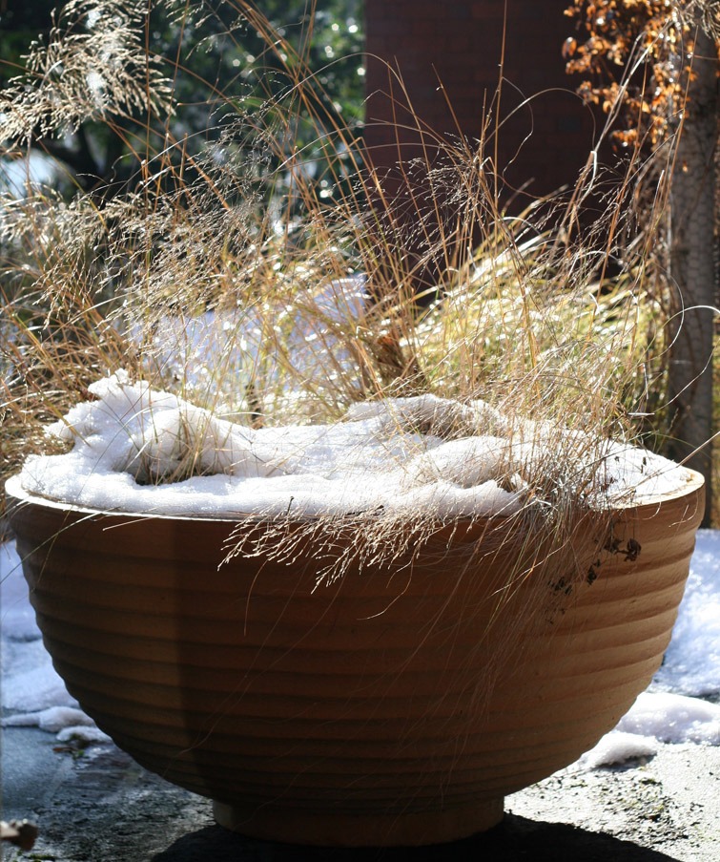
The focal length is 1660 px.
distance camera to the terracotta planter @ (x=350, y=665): 1.7 m
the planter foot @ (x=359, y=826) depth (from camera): 1.8 m
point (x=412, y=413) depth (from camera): 1.9 m
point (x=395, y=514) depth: 1.7 m
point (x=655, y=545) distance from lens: 1.8 m
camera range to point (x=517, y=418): 1.8 m
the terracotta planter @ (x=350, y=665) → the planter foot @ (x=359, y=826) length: 0.2 m
